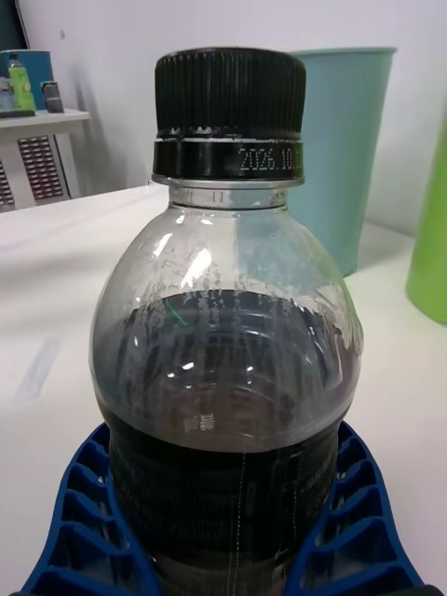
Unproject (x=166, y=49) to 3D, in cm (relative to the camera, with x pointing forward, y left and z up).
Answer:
(96.4, 14.2, 66.8)

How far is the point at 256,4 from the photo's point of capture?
2.084 ft

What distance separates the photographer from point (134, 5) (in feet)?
3.42

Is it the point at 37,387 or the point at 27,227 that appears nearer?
the point at 37,387

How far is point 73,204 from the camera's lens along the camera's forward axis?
2.441 ft

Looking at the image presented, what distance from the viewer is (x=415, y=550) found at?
0.592 feet

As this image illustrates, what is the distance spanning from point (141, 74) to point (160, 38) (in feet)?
0.68

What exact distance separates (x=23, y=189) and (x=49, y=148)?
1.46 meters

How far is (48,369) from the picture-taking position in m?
0.31

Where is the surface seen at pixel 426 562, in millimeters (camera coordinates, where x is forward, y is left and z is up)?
(176, -101, -127)

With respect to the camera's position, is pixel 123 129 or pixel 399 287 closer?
pixel 399 287

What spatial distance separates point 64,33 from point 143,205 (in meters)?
1.65

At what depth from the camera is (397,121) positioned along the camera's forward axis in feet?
1.60

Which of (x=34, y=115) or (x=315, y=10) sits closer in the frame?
(x=315, y=10)

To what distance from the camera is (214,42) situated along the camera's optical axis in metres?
0.77

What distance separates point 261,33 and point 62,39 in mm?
1672

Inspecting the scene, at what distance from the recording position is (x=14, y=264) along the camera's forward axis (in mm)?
500

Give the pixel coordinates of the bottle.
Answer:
(228,363)
